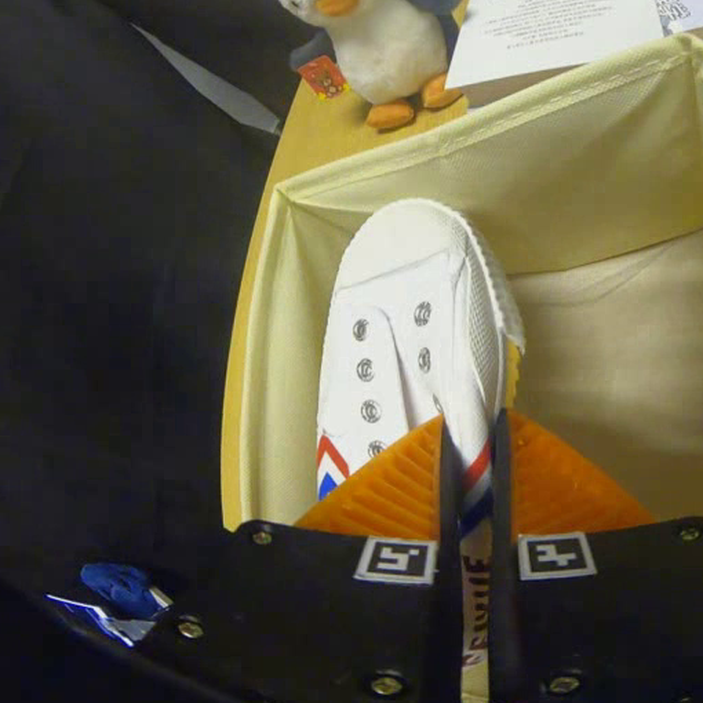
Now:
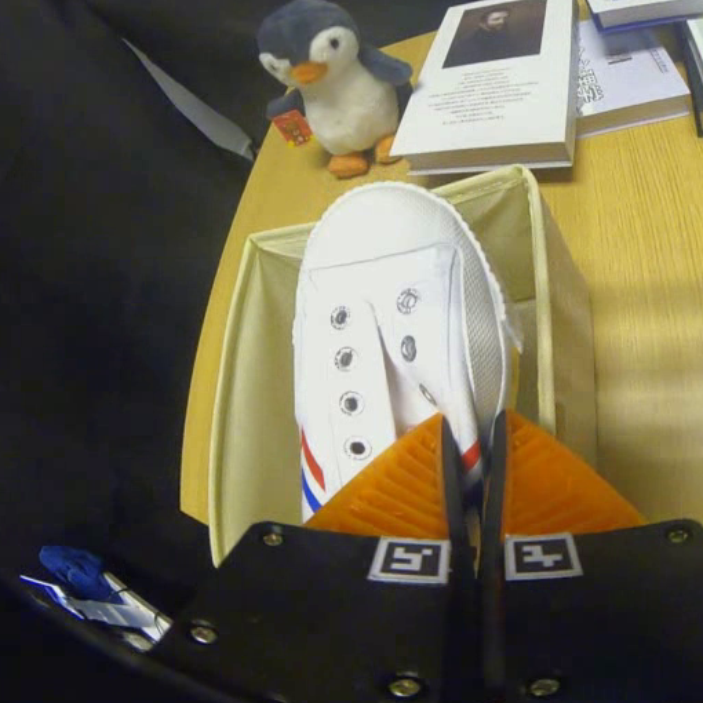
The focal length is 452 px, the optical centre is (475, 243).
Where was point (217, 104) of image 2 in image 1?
[237, 80]
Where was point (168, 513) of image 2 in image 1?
[213, 524]
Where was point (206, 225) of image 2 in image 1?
[235, 211]
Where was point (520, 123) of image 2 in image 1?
[604, 38]
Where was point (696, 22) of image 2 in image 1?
out of view
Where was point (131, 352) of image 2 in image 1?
[162, 353]
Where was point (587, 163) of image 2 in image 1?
hidden
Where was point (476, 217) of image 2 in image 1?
[613, 114]
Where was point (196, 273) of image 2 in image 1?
[228, 263]
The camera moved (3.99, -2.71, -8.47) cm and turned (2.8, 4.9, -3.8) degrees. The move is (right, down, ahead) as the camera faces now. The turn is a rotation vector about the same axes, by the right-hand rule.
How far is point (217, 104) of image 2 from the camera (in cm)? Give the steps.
Match in image 1: (237, 80)
Lens distortion: too large to triangulate
Depth by eye ≈ 91.2 cm
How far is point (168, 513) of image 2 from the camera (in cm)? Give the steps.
Match in image 1: (213, 524)
Lens distortion: too large to triangulate
Depth by eye ≈ 62.3 cm
